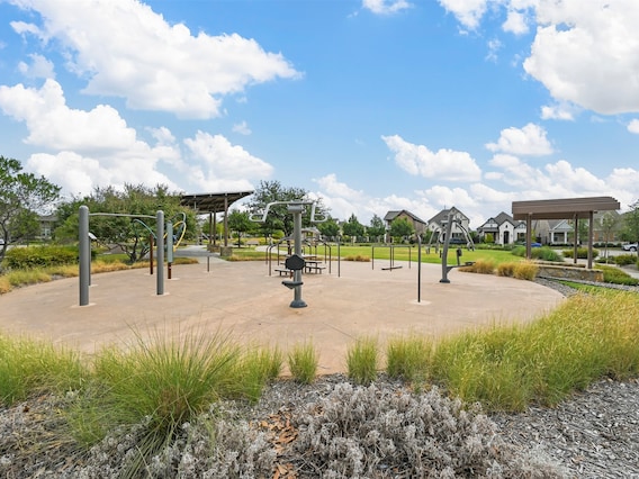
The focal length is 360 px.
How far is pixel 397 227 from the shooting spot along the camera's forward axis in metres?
52.4

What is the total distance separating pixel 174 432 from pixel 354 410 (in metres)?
1.14

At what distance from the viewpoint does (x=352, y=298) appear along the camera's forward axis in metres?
7.67

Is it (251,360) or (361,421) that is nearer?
(361,421)

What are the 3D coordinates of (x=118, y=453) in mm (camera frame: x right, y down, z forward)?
(-1153, 1236, 2139)

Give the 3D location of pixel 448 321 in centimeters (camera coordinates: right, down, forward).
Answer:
(206, 131, 573)

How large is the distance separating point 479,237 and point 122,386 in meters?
52.8

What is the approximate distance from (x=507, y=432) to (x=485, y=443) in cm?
43

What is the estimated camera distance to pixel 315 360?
3.38 meters

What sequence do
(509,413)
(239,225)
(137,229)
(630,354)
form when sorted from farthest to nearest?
(239,225)
(137,229)
(630,354)
(509,413)

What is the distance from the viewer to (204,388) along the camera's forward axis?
2474 mm

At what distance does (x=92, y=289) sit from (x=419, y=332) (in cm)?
802

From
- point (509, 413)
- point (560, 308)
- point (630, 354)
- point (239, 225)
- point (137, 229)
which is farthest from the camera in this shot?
point (239, 225)

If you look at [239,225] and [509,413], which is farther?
[239,225]

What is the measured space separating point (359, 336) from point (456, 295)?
440cm

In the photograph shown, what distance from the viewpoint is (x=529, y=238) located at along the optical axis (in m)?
16.6

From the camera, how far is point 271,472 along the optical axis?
2048mm

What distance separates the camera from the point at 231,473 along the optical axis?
198cm

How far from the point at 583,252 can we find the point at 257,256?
22.1 metres

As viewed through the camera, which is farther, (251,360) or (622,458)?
(251,360)

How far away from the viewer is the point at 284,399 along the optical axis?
2.90m

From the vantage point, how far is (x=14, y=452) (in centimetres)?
234

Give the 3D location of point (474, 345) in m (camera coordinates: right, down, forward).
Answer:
(1.44, 0.99, 3.33)
